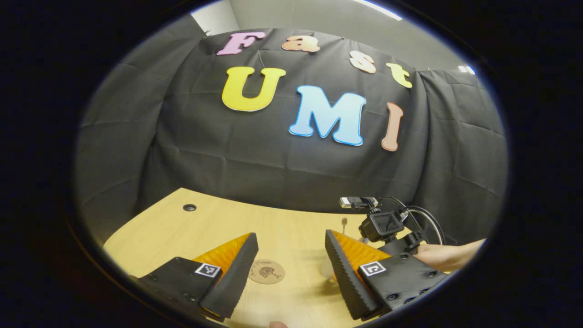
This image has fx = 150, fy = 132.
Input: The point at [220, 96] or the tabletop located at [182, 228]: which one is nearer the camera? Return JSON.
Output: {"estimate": "tabletop located at [182, 228]"}
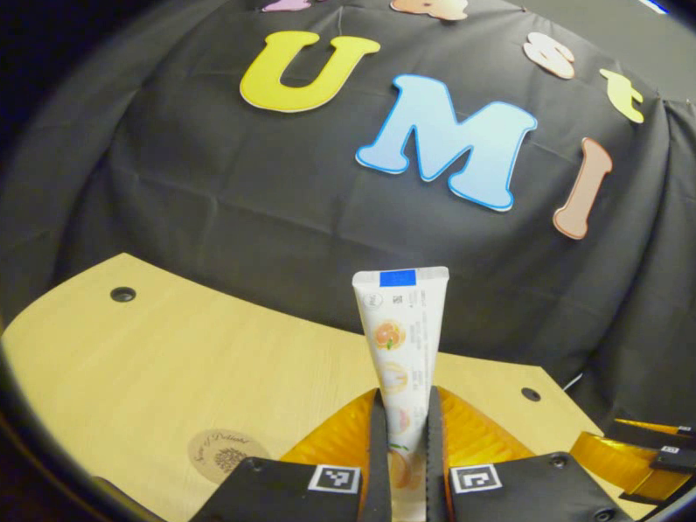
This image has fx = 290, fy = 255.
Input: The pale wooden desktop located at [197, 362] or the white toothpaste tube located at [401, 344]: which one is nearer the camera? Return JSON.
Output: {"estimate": "white toothpaste tube"}
